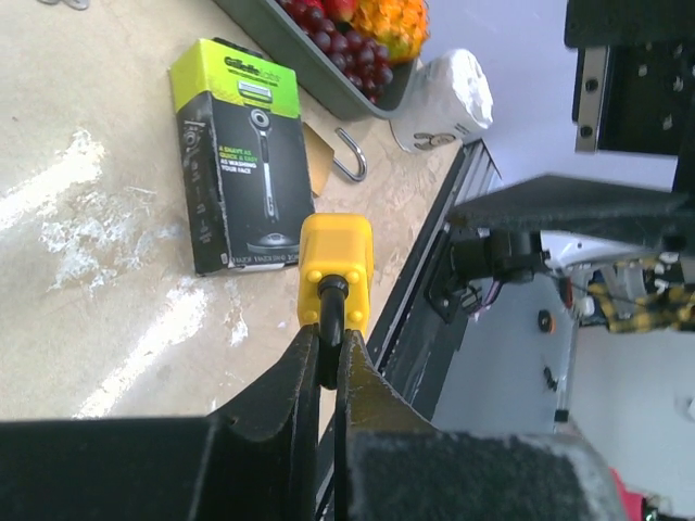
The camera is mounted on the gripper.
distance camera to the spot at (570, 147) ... 76.3 cm.
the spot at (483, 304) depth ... 69.6 cm.
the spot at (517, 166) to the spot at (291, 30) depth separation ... 44.4 cm.
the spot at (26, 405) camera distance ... 25.5 cm.
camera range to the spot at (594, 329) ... 274.2 cm.
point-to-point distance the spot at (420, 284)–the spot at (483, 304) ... 16.4 cm.
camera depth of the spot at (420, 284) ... 59.1 cm.
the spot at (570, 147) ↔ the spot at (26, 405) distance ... 83.6 cm.
